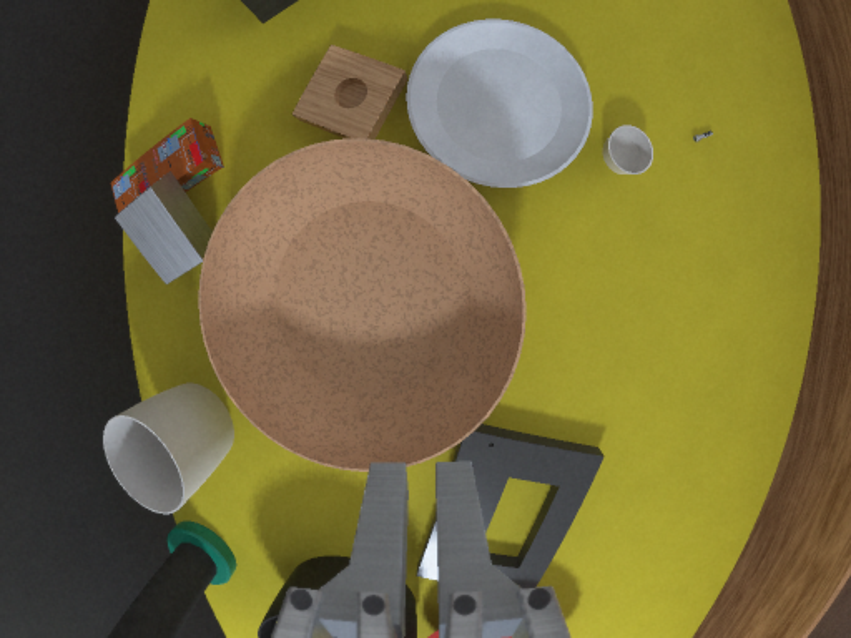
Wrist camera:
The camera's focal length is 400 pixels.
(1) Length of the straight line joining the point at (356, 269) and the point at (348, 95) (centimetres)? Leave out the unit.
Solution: 13.6
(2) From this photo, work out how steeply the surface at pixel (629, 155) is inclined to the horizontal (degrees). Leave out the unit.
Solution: 1
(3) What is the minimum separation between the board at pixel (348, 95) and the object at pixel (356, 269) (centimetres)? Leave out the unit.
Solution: 2.2
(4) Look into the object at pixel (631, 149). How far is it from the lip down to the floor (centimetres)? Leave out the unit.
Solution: 1.7
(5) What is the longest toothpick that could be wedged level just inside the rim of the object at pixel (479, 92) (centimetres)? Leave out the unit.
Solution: 13.1
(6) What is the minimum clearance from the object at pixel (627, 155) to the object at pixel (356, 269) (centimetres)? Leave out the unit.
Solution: 10.8
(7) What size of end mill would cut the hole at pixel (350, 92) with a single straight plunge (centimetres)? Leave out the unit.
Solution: 2.5
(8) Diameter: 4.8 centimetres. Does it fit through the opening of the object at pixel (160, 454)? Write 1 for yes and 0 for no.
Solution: 1
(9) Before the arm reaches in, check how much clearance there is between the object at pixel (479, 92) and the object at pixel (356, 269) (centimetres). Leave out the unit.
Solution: 2.0
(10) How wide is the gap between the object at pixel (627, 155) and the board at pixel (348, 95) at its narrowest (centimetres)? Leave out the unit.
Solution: 15.6
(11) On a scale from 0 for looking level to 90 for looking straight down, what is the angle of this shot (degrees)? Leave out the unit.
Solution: 78
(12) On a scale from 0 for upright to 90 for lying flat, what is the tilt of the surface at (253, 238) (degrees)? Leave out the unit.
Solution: 35
